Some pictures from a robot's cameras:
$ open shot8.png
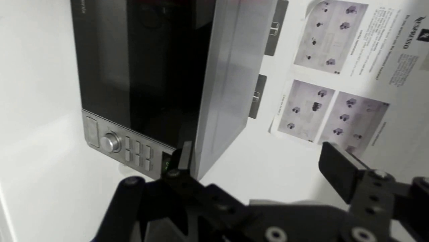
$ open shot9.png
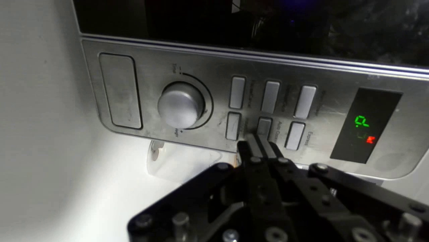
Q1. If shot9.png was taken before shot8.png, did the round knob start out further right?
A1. yes

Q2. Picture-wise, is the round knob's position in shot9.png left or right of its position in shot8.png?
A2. right

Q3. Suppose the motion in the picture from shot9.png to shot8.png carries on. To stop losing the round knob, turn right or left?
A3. left

